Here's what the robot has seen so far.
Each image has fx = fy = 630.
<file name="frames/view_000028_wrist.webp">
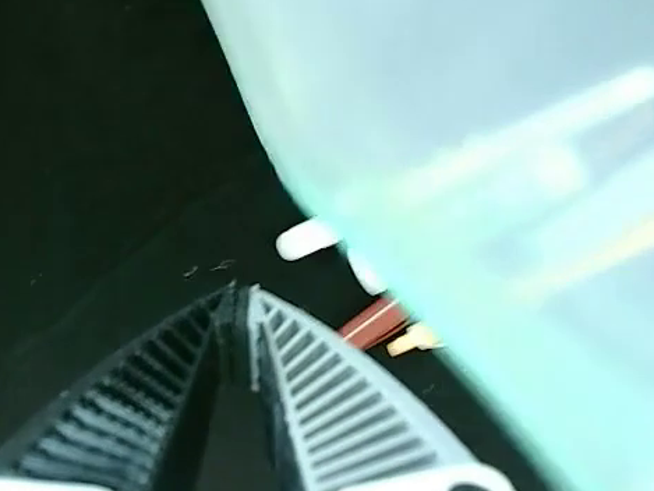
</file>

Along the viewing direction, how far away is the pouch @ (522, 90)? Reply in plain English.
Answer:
From the lens, the pouch @ (522, 90) is about 8.2 inches away.
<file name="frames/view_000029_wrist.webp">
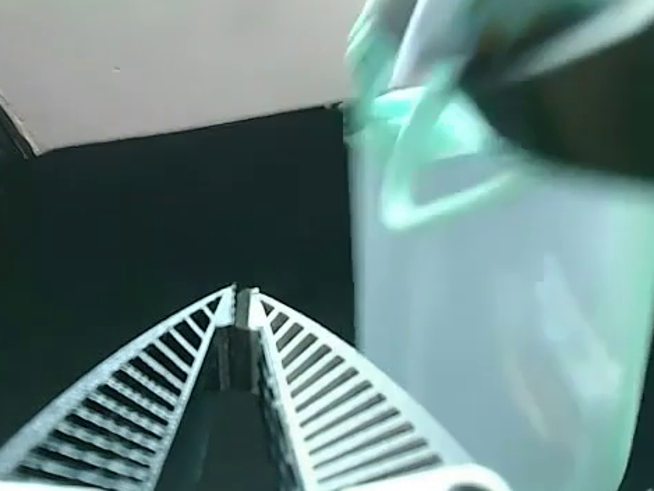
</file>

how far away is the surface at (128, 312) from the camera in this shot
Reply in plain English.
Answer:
In camera coordinates, the surface at (128, 312) has a depth of 16.2 inches.
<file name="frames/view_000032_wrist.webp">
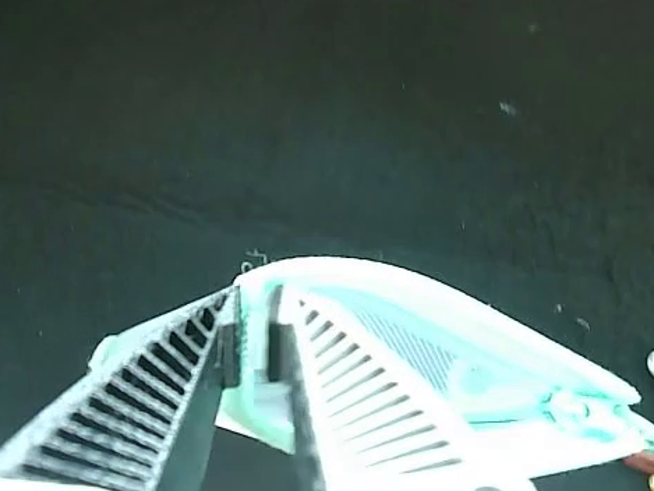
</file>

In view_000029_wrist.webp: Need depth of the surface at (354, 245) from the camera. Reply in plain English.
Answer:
The distance between the camera and the surface at (354, 245) comes out to 16.3 inches.
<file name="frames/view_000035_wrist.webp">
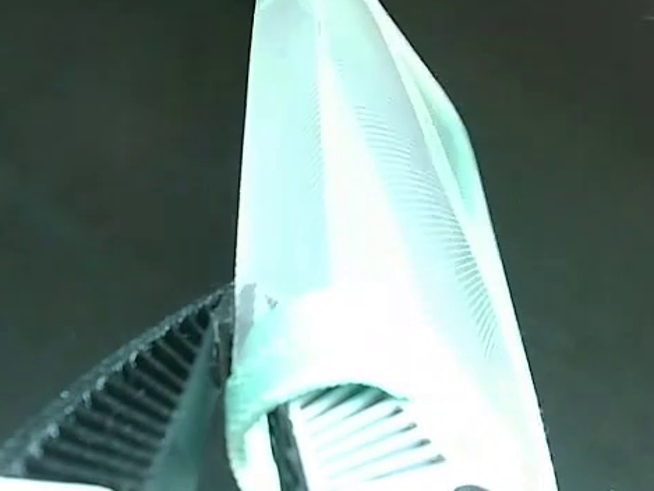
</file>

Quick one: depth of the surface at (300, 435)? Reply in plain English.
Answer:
The distance from the camera to the surface at (300, 435) is 3.7 inches.
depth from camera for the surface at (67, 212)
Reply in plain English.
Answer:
In this image, the depth of the surface at (67, 212) is roughly 8.9 inches.
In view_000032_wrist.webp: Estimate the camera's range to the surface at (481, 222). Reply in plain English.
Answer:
The distance between the lens and the surface at (481, 222) is 11.8 inches.
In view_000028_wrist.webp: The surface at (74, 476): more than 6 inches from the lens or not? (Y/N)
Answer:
N
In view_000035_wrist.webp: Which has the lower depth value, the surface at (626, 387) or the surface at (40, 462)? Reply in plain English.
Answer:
Depth-wise, of the surface at (626, 387) and the surface at (40, 462), the nearer is the surface at (40, 462).
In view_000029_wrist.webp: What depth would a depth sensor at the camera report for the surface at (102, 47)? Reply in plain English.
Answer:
The surface at (102, 47) lies at roughly 21.5 inches from the camera.
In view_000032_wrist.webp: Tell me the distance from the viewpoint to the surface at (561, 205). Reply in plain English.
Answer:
The camera is separated from the surface at (561, 205) by 11.8 inches.
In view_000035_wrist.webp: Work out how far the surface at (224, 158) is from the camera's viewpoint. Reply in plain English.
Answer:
Judging by eye, the surface at (224, 158) is 9.5 inches from the camera.
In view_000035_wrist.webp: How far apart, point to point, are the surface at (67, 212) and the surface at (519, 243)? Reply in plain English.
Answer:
The distance of the surface at (67, 212) from the surface at (519, 243) is about 7.5 inches.
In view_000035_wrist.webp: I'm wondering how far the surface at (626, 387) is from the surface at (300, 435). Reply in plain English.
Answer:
The surface at (626, 387) lies at a distance from the surface at (300, 435) of about 10.8 inches.
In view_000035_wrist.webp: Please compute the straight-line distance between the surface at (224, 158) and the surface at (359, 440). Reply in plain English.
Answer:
The segment joining the surface at (224, 158) and the surface at (359, 440) has a length of 6.6 inches.
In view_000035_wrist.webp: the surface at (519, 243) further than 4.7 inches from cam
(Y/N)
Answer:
Y
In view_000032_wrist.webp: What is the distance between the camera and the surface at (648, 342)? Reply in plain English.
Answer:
The surface at (648, 342) has a depth from the camera of 11.4 inches.
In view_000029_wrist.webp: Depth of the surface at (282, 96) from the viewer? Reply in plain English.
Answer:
The estimated depth of the surface at (282, 96) from the camera is 22.9 inches.
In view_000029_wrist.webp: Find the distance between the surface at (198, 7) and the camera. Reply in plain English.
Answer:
Along the camera's viewing axis, the surface at (198, 7) is 20.1 inches out.
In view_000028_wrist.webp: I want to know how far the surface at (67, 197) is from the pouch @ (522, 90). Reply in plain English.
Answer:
distance from the surface at (67, 197) to the pouch @ (522, 90) is roughly 6.2 inches
